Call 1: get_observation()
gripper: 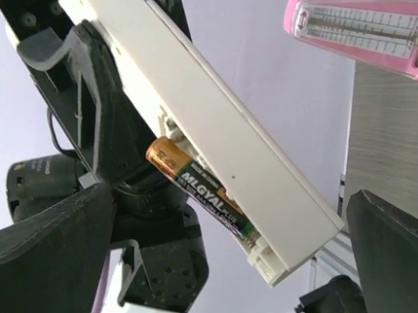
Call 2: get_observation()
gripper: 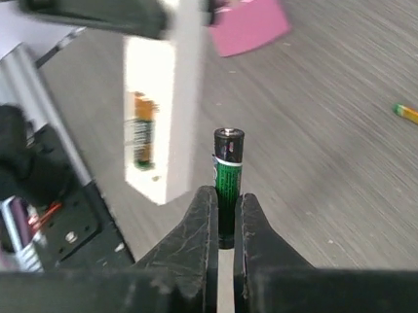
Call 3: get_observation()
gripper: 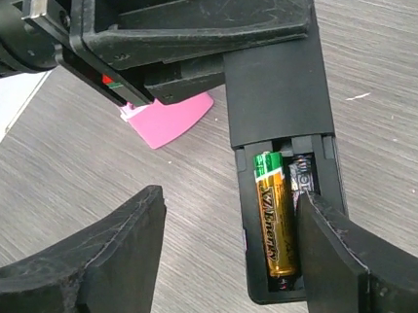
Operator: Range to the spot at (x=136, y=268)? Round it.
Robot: about 11cm
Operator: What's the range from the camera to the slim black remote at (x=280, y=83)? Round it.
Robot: about 15cm
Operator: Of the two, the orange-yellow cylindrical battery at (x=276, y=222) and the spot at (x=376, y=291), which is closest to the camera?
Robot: the spot at (x=376, y=291)
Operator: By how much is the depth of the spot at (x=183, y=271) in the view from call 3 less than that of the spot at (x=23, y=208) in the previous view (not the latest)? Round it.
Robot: 14cm
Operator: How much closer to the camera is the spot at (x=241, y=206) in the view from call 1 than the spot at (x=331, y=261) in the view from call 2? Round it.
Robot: 26cm
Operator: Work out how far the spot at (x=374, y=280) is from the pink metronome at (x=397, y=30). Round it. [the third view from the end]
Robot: about 35cm
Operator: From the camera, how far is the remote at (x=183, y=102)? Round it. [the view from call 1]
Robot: about 13cm
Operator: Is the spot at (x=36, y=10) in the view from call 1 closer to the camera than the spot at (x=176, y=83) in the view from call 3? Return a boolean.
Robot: false
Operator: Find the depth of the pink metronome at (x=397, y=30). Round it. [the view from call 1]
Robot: about 40cm
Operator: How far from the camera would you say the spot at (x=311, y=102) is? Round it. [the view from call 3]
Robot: about 15cm
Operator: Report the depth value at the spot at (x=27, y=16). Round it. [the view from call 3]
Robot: about 15cm
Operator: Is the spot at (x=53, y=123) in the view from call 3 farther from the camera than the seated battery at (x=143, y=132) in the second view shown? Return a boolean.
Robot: true
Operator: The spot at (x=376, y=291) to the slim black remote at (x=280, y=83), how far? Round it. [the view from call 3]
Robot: about 10cm
